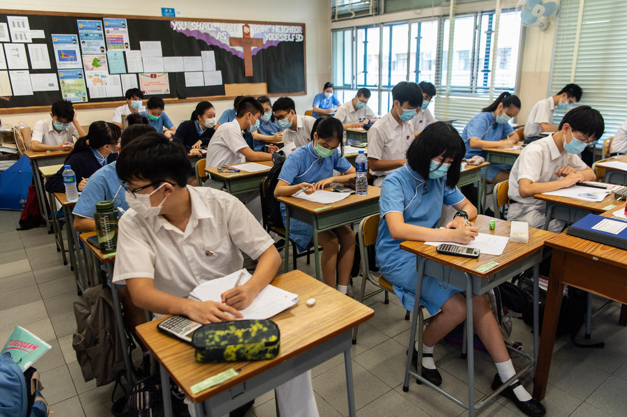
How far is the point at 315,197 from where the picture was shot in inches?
103

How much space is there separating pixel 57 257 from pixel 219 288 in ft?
10.00

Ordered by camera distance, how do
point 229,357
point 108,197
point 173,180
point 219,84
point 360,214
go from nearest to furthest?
1. point 229,357
2. point 173,180
3. point 108,197
4. point 360,214
5. point 219,84

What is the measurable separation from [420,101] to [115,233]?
2563 millimetres

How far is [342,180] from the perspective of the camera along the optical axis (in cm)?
293

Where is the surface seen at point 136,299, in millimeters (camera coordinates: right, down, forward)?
(-570, 294, 1335)

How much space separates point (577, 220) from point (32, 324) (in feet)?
11.5

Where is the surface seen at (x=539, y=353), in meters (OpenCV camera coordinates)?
(1.02, 0.66, 1.87)

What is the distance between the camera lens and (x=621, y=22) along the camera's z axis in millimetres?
4805

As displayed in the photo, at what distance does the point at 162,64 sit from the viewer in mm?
6707

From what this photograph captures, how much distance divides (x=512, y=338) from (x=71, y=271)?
3.32 m

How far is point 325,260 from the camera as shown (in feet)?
8.82

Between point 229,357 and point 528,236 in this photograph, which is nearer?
point 229,357

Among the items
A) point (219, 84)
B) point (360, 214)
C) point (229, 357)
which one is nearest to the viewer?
point (229, 357)

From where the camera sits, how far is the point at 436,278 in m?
1.80

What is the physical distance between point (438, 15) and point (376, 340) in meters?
5.74

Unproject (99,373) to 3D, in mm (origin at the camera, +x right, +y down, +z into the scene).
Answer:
(-958, 739, 1851)

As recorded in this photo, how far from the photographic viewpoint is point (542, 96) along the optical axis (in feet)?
18.2

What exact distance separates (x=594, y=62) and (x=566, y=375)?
4.56m

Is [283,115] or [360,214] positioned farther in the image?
[283,115]

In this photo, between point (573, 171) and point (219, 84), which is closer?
point (573, 171)

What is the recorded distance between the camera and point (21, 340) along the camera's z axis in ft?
4.68

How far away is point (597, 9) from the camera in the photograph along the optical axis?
495 centimetres
